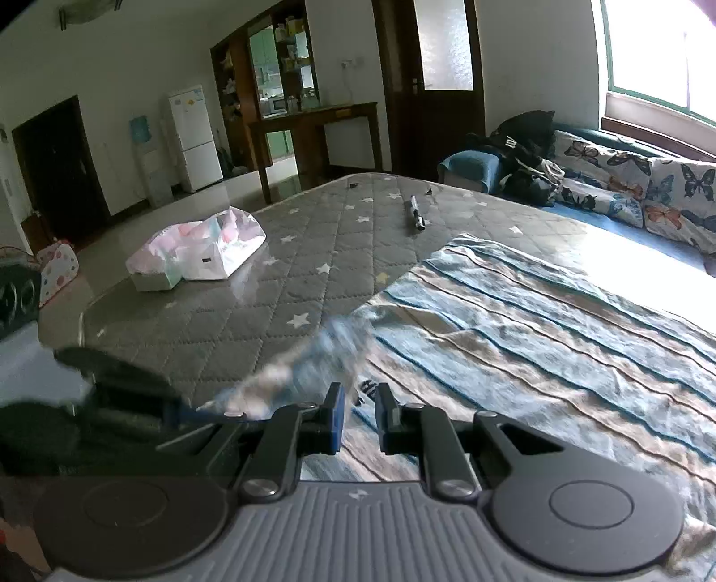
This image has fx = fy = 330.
Of the spot at <262, 305> and the spot at <138, 167>, which has the smaller depth?
Answer:
The spot at <262, 305>
Distance from camera to the spot at <405, 139> minus distance to the spot at <440, 174>: what is it (cm)? Round it. Say it as you would aloud.
Answer:
One hundred ten centimetres
Say the depth of the spot at <572, 233>. [cm] Round it. Say it as you would aloud.
Answer:
Forty-one centimetres
What distance is the spot at <92, 429> from the camera at (cm)? Round it. Say it as you would aloud.
Answer:
Eleven centimetres
How far is the spot at <501, 55> from me, looking through this camera (cm)? Round it. Say it as you would aloud.
Answer:
One hundred forty-four centimetres
